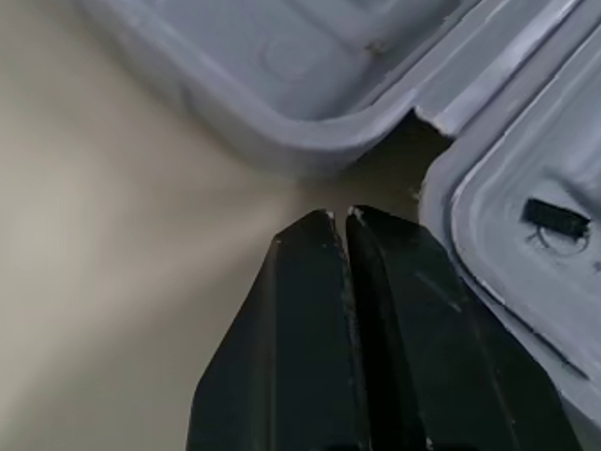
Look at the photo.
**Compare pixel (x=418, y=344) with pixel (x=123, y=24): which one is closer to the camera? Format: JSON**
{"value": "pixel (x=418, y=344)"}

**How far do you reckon pixel (x=100, y=191) is from pixel (x=502, y=18) in m? Format: JSON**
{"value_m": 0.066}

**what is distance of pixel (x=519, y=214) to the camera
(Unit: m) Format: JSON**
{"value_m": 0.098}

**If you stretched a string from pixel (x=482, y=147) straight to pixel (x=418, y=344), how long would it be in m? Format: JSON**
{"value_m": 0.037}

**Could you estimate how far pixel (x=502, y=18) is from the camera in m? Format: JSON**
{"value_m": 0.099}

